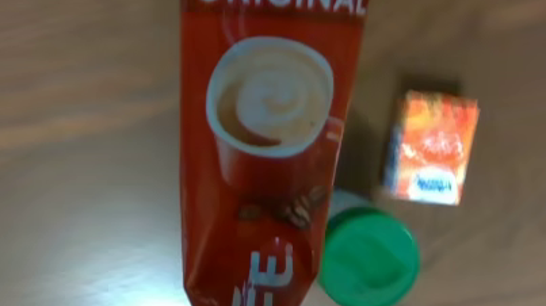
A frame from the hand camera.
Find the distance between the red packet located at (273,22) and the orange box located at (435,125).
29.6 centimeters
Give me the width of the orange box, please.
5.6 centimeters
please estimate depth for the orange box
31.4 centimeters
